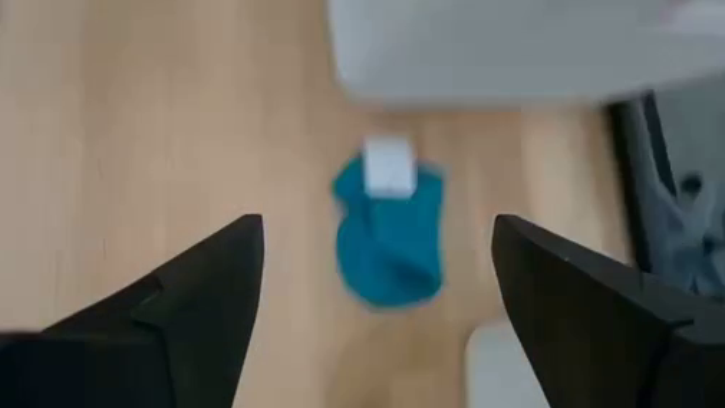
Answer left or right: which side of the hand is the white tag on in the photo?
Right.
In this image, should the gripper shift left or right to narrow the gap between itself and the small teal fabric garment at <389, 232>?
Right.
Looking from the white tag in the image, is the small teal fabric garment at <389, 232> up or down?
Down.
